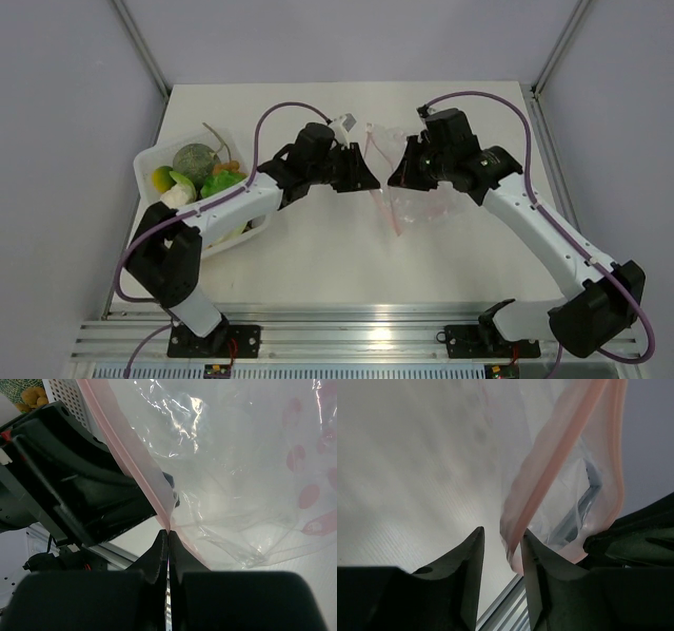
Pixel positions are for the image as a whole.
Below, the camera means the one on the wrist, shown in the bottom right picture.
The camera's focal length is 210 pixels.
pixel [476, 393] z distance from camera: 32cm
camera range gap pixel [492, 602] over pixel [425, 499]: 10cm
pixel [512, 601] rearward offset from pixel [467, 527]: 8cm
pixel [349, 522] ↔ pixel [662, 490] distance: 71cm
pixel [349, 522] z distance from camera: 22cm
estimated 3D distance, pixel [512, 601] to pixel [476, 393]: 38cm
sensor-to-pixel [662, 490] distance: 58cm
